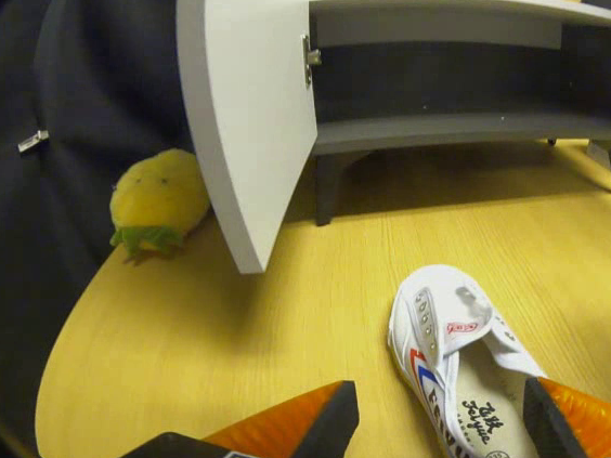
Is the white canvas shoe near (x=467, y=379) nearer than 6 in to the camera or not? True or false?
False

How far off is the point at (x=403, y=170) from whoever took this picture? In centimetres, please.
Its depth is about 54.0 cm.

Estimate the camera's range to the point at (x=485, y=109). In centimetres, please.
Roughly 41.1 cm.

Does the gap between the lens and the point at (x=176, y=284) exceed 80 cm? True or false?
False

